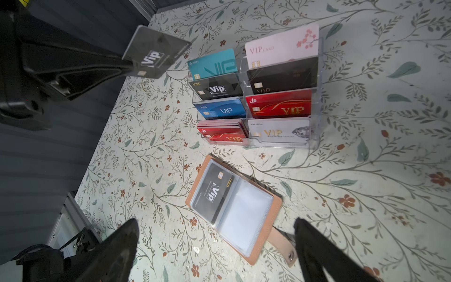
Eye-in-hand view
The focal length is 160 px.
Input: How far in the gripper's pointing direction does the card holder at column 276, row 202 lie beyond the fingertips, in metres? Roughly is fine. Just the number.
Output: 0.11
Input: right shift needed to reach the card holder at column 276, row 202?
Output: Yes
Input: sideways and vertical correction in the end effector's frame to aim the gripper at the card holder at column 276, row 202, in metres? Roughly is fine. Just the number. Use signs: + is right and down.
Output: (0.09, 0.11)
